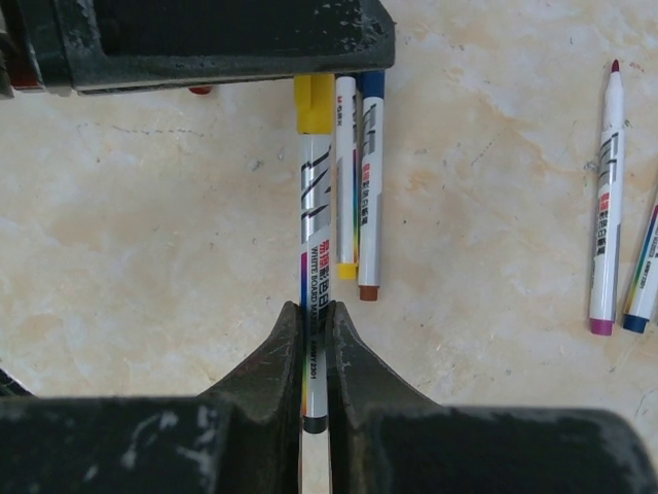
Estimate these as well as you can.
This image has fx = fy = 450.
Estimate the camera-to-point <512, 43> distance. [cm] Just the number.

22.6

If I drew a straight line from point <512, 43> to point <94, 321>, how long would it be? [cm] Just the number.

25.9

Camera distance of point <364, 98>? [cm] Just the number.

22.1

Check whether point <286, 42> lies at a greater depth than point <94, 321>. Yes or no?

No

